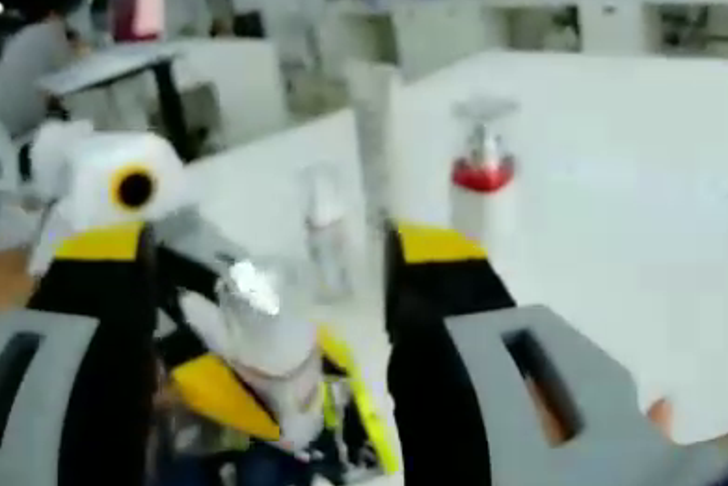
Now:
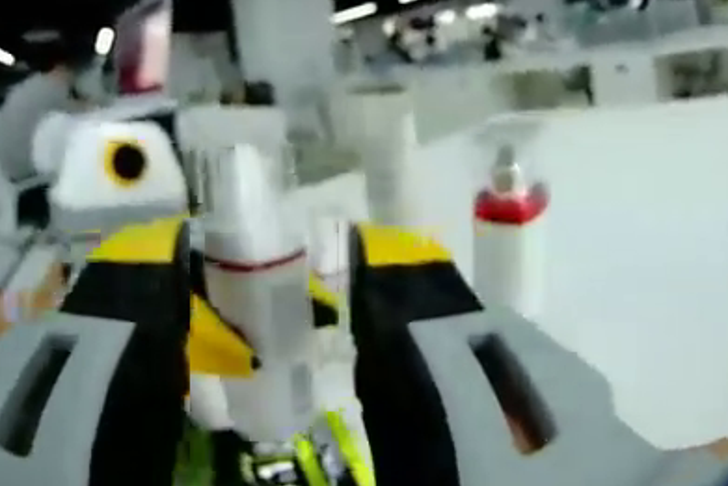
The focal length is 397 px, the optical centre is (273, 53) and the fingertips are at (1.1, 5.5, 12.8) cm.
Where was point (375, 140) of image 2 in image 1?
[364, 102]
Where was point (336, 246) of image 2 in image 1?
[332, 197]
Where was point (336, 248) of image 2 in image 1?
[332, 199]
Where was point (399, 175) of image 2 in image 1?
[387, 132]
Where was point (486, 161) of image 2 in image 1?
[468, 132]
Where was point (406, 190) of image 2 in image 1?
[394, 144]
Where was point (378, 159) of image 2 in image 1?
[367, 118]
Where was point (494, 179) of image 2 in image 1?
[470, 152]
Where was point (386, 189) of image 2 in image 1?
[376, 143]
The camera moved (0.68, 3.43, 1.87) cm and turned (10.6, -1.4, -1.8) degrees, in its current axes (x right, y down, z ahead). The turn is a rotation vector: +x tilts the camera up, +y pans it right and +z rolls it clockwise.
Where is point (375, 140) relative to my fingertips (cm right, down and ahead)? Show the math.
Match in image 1: (364, 102)
Lens distortion: small
Without the rotation = (364, 102) rotated by (-10.6, 1.4, 1.8) degrees = (376, 183)
Disparity in y = 183 − 140 = 43 px
Pixels from centre = 183 − 53 = 130 px
Depth = (focal length × move down − pixels from centre × move ahead) ÷ disparity = (397 × 3.43 − 130 × 1.87) ÷ 43 = (1361.71 − 243.1) ÷ 43 = 1118.61 ÷ 43 = 26.0 cm
Right of the camera ≈ 6.9 cm
Down from the camera ≈ 5.9 cm
From the fingertips = (right, down, depth) − fingertips = (6.9, 5.9, 26.0) − (1.1, 5.5, 12.8) = (5.8, 0.4, 13.2) cm
Would the fingertips close on that exact spot? no
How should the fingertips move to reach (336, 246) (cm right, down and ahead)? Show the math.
Match in image 1: (332, 197)
Lens distortion: too large to triangulate
Estimated depth ≈ 22.6 cm
Right of the camera ≈ 3.9 cm
Down from the camera ≈ 12.1 cm
From the fingertips = (right, down, depth) − fingertips = (3.9, 12.1, 22.6) − (1.1, 5.5, 12.8) = (2.8, 6.6, 9.8) cm
Would the fingertips close on that exact spot? no
